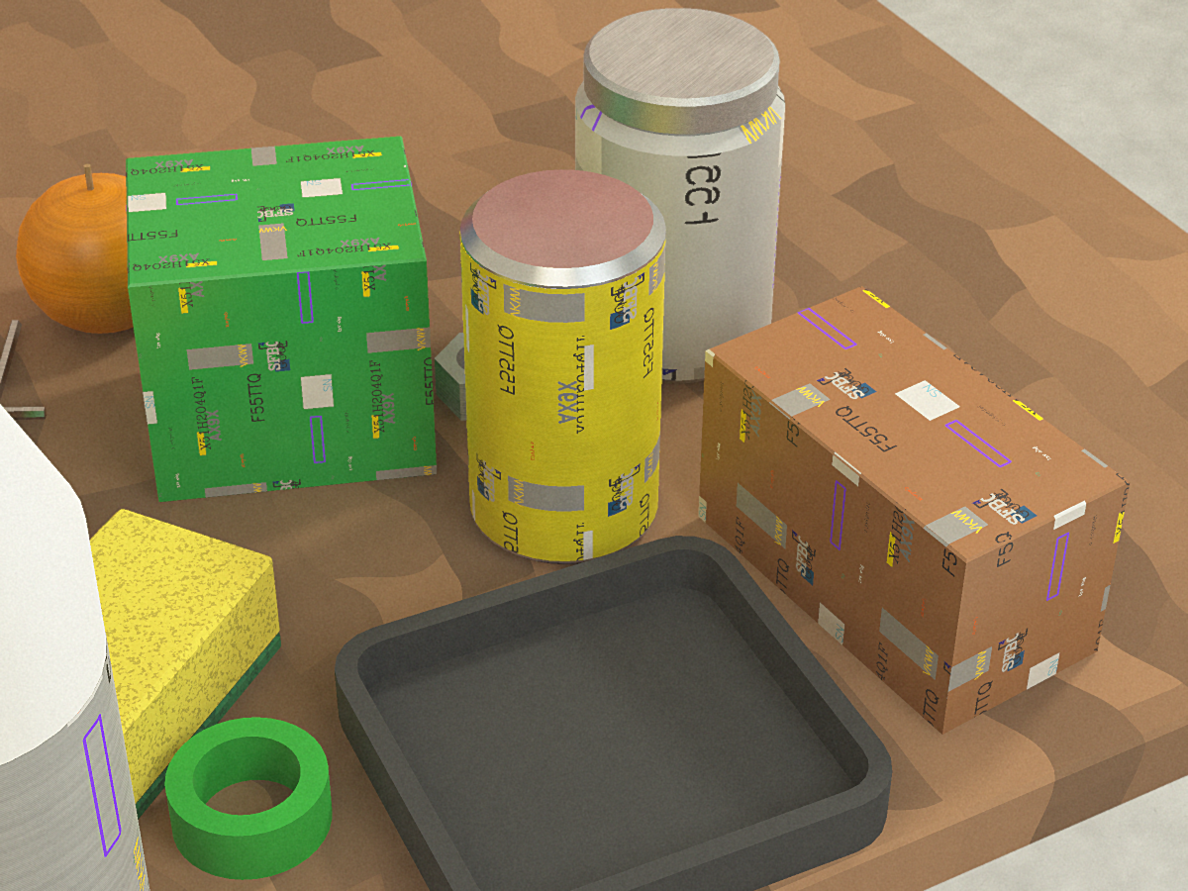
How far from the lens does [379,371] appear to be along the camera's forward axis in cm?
79.8

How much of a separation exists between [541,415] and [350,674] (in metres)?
0.10

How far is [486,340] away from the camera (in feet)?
2.44

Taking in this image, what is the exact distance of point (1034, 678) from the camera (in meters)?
0.74

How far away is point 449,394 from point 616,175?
4.12 inches

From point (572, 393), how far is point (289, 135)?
1.060ft

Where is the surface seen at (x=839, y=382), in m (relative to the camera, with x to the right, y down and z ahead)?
(0.080, -0.020, 0.753)

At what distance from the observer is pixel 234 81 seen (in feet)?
3.45

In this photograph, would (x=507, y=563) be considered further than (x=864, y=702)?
Yes

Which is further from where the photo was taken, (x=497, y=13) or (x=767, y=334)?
(x=497, y=13)

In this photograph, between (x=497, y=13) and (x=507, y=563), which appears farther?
(x=497, y=13)

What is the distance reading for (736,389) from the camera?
29.94 inches

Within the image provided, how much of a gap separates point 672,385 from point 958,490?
0.19 m

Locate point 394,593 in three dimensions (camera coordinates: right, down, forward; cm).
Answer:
(-6.7, 5.0, 78.2)

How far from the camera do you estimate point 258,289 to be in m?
0.77

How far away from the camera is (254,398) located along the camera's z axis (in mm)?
797

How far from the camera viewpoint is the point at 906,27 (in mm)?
1095
